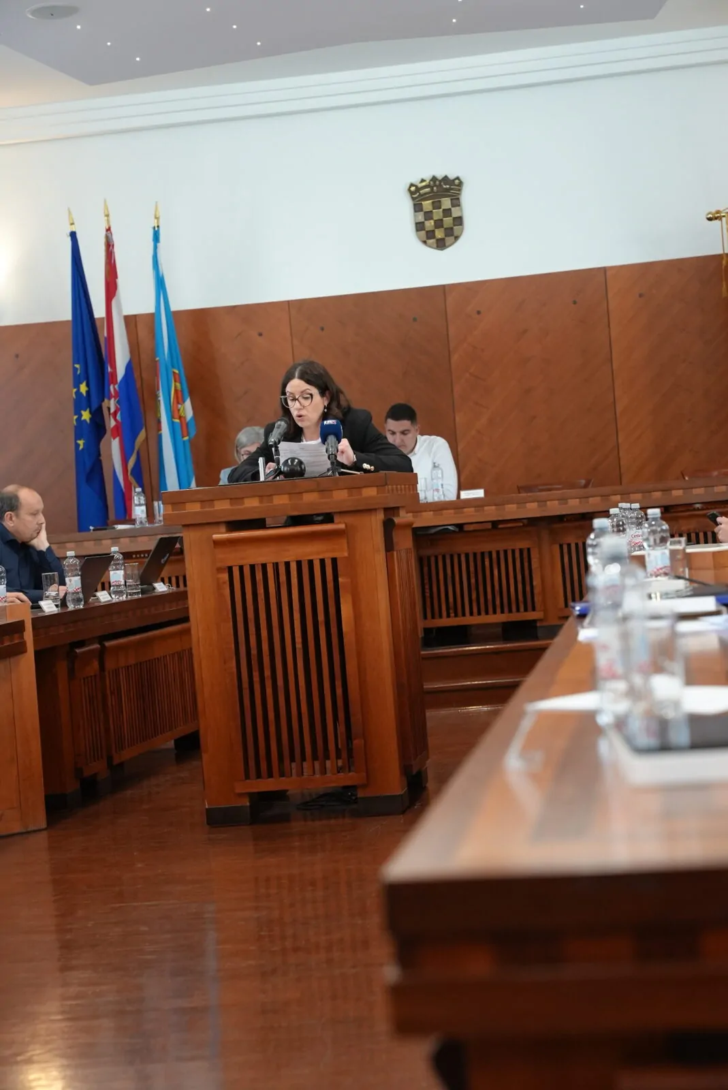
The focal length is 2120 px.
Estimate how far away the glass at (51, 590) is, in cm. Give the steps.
Opposite edges: (54, 572), (55, 607)
Real span ≈ 13.3 cm
Span in pixels = √((55 - 54)² + (607 - 572)²) = 35 px
Distance from the camera = focal length × real span / span in pixels = 2120 × 13.3 / 35 = 805.6 cm
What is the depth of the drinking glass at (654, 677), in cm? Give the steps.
Opposite edges: (647, 604), (657, 750)
Real span ≈ 15.0 cm
Span in pixels = √((657 - 647)² + (750 - 604)²) = 146 px
Distance from the camera = focal length × real span / span in pixels = 2120 × 15.0 / 146 = 217.8 cm
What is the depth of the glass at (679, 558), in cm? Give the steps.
Opposite edges: (677, 536), (680, 577)
Real span ≈ 11.0 cm
Span in pixels = √((680 - 677)² + (577 - 536)²) = 41 px
Distance from the camera = focal length × real span / span in pixels = 2120 × 11.0 / 41 = 568.8 cm
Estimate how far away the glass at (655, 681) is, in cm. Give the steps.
Opposite edges: (647, 611), (656, 751)
Real span ≈ 14.3 cm
Span in pixels = √((656 - 647)² + (751 - 611)²) = 140 px
Distance from the camera = focal length × real span / span in pixels = 2120 × 14.3 / 140 = 216.5 cm
